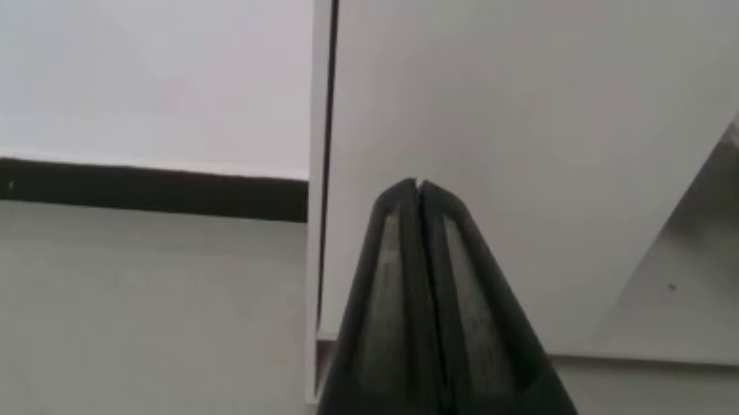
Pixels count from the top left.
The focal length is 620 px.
> The surface at <132, 183> — depth?
Roughly 82.2 centimeters
> The surface at <179, 351> or the surface at <328, 202>, which one's closer?
The surface at <328, 202>
> Please determine how far apart the surface at <258, 303> and the surface at <665, 231> are.
Roughly 49.9 centimeters
> Between the surface at <606, 189> and the surface at <258, 303>, what's closest to the camera?
The surface at <606, 189>
